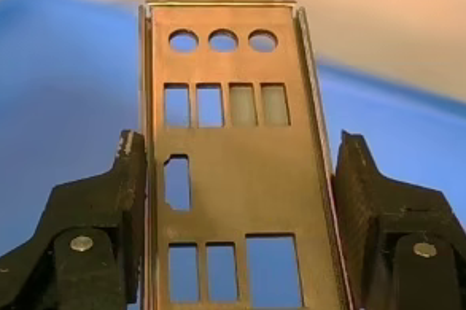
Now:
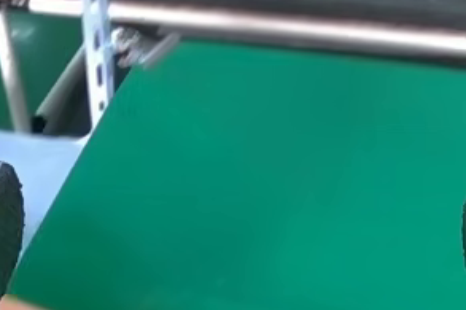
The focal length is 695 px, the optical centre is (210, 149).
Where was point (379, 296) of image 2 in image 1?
out of view
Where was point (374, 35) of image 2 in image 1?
out of view
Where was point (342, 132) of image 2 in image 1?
out of view
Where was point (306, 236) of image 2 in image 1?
out of view
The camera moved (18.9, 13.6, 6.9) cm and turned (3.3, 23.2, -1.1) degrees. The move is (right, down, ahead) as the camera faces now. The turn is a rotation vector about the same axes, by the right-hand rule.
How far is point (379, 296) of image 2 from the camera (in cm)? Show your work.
In image 1: out of view, so can't triangulate
Depth ~ 50.0 cm
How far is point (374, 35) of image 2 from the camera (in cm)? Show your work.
In image 1: out of view, so can't triangulate
Depth ~ 93.2 cm
